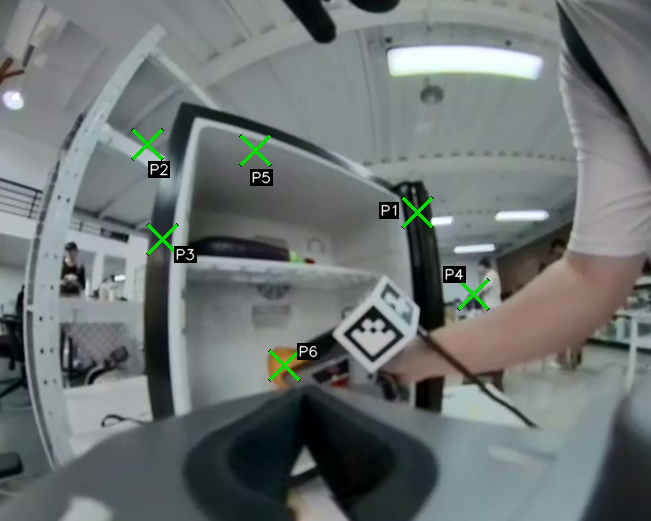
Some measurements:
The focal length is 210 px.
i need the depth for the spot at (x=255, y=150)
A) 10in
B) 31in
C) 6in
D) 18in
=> A) 10in
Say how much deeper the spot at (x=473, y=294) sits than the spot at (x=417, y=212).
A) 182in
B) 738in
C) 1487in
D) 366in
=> A) 182in
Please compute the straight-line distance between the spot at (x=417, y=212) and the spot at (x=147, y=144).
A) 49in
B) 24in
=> A) 49in
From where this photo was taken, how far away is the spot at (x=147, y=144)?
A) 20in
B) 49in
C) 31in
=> C) 31in
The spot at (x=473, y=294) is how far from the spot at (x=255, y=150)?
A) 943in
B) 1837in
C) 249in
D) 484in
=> C) 249in
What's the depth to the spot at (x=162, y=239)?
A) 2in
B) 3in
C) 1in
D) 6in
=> D) 6in
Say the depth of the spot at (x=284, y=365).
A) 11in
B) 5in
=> A) 11in
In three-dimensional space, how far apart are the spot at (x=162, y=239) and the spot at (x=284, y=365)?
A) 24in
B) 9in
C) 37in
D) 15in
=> B) 9in
